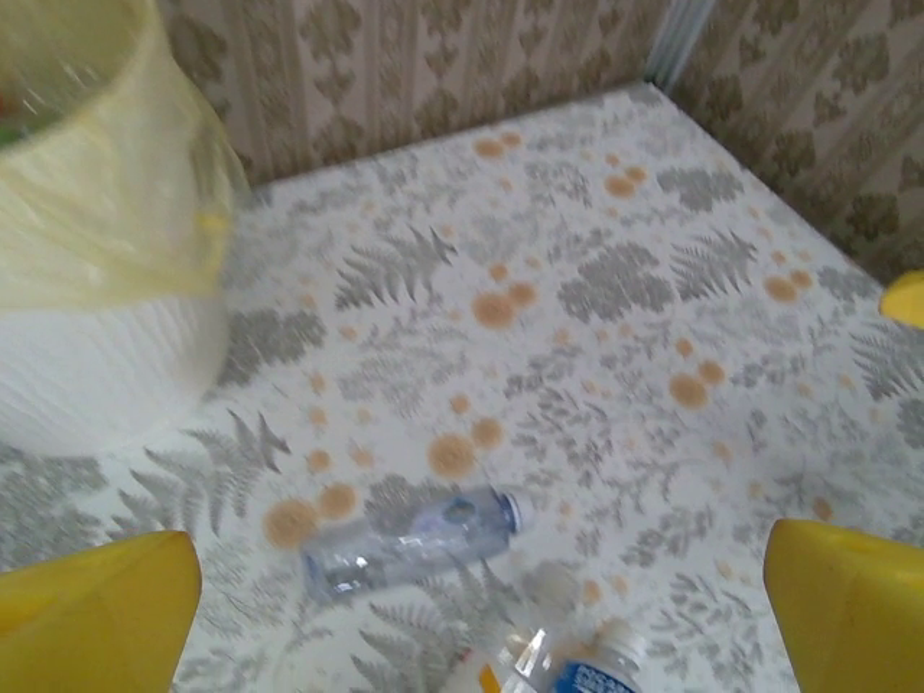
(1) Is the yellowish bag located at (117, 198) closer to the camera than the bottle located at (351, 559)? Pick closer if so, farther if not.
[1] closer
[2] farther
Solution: [1] closer
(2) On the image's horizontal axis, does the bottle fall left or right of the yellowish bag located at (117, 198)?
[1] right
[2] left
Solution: [1] right
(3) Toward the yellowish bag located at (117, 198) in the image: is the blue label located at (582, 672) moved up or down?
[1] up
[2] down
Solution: [1] up
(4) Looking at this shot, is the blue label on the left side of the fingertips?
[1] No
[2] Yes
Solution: [1] No
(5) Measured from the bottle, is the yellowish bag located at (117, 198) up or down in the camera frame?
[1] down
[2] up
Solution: [2] up
